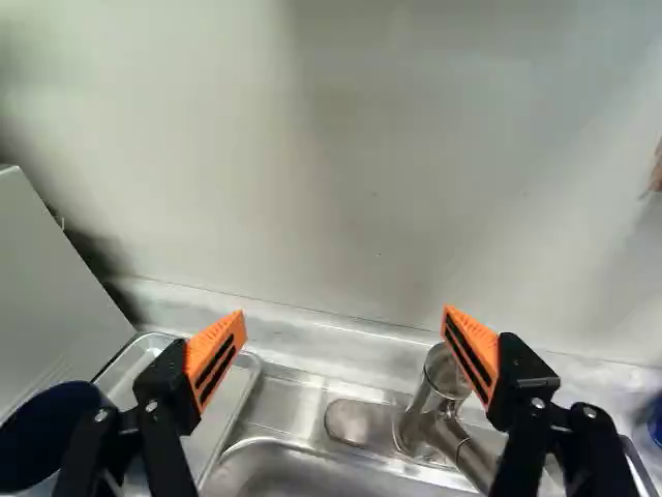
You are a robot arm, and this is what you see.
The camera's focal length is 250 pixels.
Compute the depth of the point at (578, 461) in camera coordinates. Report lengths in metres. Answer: ~0.096 m.
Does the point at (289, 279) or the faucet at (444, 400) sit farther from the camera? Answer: The point at (289, 279).
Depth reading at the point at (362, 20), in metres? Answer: ~0.183 m.
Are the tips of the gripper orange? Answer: Yes, both are orange.
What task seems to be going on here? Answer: Possibly a kitchen chore at the sink
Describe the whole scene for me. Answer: Two black gripper fingers with orange tips reach over a stainless steel sink set against a plain pale wall. A metal faucet stands behind the basin, and a shallow metal tray lies to the left. A dark, rounded container and a flat grey panel are at the left edge, and a bit of something dark blue shows at the right edge.
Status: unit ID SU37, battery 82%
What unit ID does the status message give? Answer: The unit ID is SU37.
